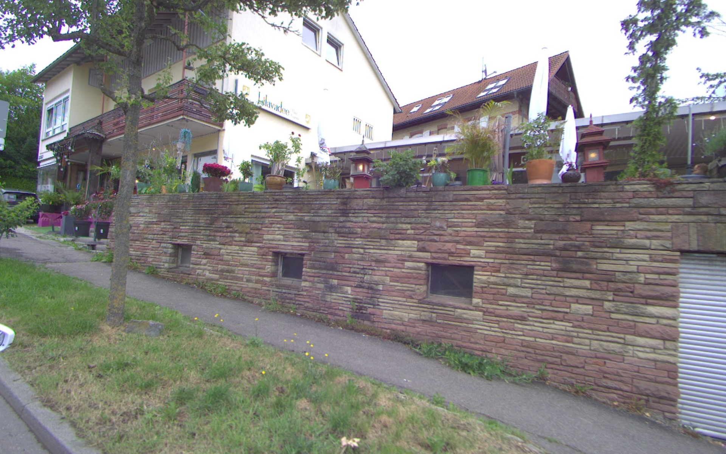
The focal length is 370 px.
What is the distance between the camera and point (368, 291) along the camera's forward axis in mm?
6039

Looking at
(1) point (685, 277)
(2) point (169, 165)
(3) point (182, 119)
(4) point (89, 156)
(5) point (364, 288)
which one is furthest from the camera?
(4) point (89, 156)

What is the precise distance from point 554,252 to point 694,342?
176cm

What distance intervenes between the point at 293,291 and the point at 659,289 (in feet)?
17.3

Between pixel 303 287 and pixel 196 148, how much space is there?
9119 mm

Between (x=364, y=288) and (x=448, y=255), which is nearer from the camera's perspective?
(x=448, y=255)

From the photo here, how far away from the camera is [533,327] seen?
4.87 m

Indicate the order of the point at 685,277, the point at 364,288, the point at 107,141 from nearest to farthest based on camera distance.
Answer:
the point at 685,277, the point at 364,288, the point at 107,141

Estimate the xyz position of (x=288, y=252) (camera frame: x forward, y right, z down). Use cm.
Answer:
(684, -139, 26)

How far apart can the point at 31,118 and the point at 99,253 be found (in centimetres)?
2710

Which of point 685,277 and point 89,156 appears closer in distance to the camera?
point 685,277

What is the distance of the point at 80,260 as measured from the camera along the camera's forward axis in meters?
9.31

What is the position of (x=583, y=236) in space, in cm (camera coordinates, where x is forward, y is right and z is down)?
(472, 277, -1)

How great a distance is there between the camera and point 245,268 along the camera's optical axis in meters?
7.34

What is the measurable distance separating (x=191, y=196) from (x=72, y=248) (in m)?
5.87

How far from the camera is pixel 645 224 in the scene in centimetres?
447

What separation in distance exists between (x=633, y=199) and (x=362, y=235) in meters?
3.73

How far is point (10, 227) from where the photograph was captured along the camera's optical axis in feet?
21.4

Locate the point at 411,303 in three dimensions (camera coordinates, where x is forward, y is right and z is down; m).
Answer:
(5.69, 0.72, 0.97)

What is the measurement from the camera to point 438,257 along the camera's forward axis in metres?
5.54

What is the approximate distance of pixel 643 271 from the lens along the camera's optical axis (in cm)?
438

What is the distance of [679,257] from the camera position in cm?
425

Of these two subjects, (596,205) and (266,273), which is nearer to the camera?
(596,205)
